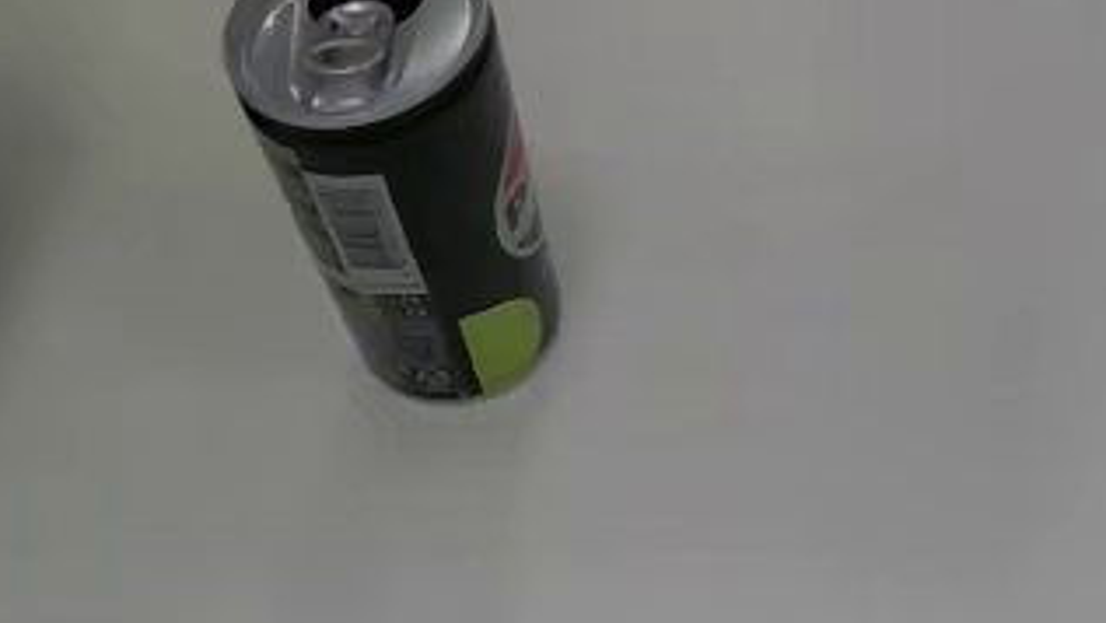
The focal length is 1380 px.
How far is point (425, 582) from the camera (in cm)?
31.3
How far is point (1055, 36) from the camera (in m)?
0.362
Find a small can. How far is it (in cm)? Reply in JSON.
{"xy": [383, 96], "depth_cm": 25.4}
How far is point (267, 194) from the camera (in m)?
0.381
